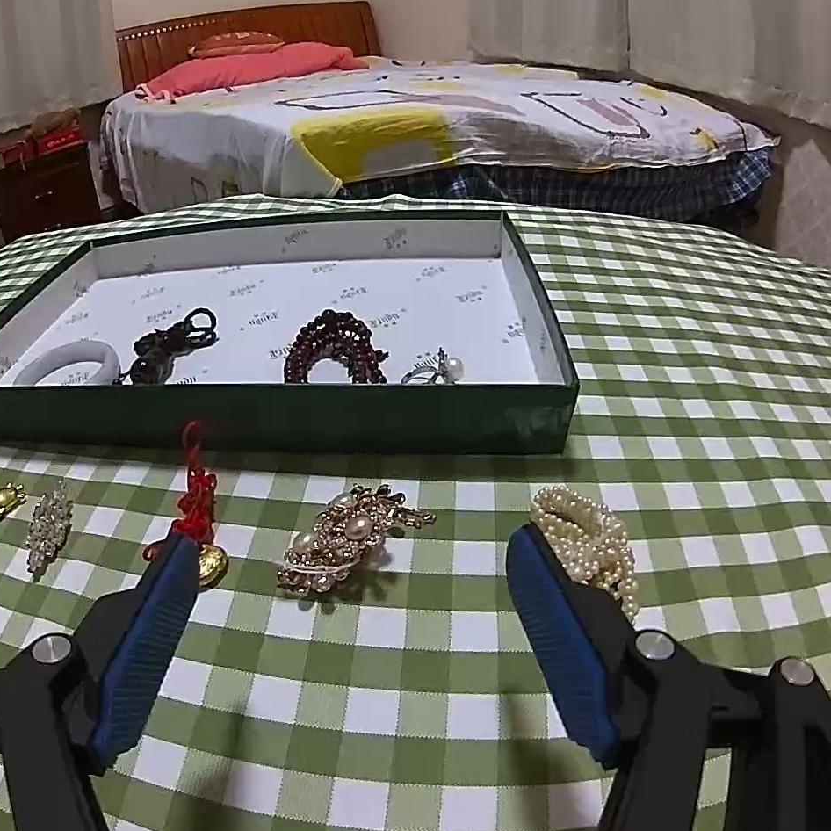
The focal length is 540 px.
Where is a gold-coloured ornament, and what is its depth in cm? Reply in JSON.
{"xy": [355, 524], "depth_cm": 17.6}
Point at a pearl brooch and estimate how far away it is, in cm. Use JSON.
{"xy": [584, 532], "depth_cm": 16.6}
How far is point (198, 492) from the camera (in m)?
0.197
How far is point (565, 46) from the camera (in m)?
1.467
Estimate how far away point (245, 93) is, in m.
1.561
